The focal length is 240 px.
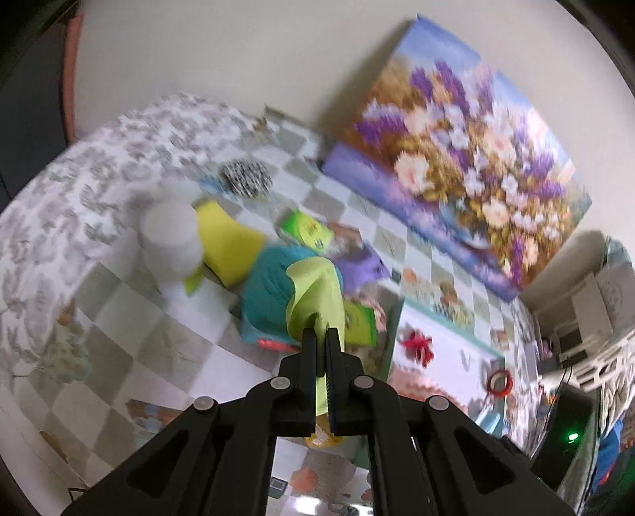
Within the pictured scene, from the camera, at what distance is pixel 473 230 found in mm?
438

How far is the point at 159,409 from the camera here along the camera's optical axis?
0.566ft

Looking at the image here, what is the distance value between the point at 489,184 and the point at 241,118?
56.0 centimetres

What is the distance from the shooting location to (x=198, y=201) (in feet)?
1.02

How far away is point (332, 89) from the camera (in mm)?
419

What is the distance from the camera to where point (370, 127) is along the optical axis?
1.246 ft

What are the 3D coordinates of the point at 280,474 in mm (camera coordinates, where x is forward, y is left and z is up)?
(183, 36, -206)

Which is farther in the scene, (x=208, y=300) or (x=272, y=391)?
(x=208, y=300)

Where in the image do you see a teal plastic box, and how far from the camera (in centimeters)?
(270, 294), 18.9 centimeters

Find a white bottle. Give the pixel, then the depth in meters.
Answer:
(171, 238), 0.161 meters

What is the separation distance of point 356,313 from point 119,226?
1.060ft

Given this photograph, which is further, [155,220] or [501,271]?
[501,271]

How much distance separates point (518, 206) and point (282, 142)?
20.82 inches

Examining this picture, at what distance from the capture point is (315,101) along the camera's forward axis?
0.45 meters

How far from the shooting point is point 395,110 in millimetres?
351

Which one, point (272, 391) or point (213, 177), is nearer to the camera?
point (272, 391)

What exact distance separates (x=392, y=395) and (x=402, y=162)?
0.44 meters

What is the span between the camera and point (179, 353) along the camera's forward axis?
21.0 centimetres

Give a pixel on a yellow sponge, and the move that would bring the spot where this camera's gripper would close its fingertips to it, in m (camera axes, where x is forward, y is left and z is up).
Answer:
(226,246), offset (0.131, 0.101, 0.064)

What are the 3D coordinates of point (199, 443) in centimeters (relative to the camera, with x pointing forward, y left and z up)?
(4.6, 3.0, -4.4)

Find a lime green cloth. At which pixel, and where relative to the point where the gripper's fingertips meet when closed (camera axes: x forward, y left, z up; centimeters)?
[318, 294], offset (0.5, -0.1, 2.3)
